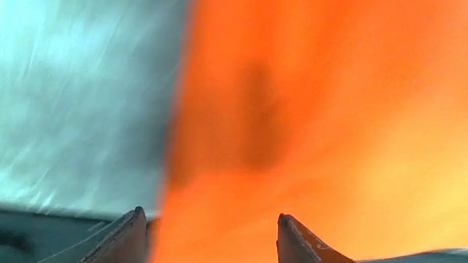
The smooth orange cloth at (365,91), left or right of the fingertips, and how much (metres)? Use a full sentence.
To be in line with the smooth orange cloth, the fingertips should slide 0.067 m to the right.
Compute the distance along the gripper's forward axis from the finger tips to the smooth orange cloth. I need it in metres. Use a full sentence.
Only counting the approach direction, the smooth orange cloth is forward of the fingertip plane by 0.059 m.
